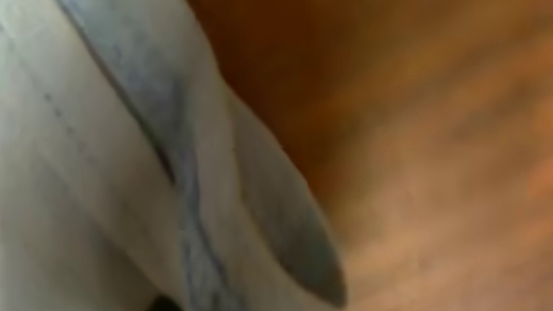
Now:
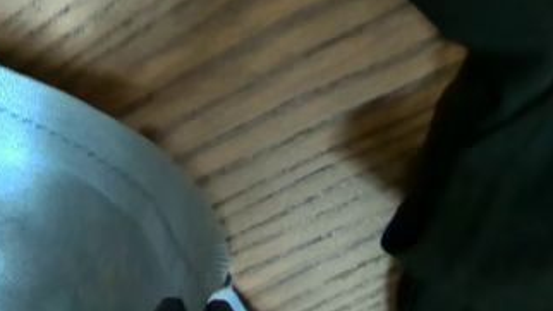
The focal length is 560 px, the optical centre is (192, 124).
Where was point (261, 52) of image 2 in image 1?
[463, 43]
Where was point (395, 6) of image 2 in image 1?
out of view
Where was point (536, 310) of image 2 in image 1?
out of view
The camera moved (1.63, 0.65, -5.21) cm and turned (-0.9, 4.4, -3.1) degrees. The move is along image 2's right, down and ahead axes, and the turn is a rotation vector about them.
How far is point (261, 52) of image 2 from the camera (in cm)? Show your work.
In image 1: (463, 43)
Lens distortion: small
Corrected for the turn = (463, 43) rotated by (0.9, -4.4, 3.1) degrees = (416, 50)
Shift in x = 416 - 261 = 155 px
Pixels from centre = 416 - 192 = 224 px
Depth = (focal length · move right - pixels from centre · move ahead) / shift = (560 · 1.63 - 224 · (-5.21)) / 155 = (912.8 - (-1167.04)) / 155 = 2079.84 / 155 = 13.4 cm
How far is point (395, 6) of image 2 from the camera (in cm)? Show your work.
In image 1: out of view, so can't triangulate
Depth ≈ 13.0 cm
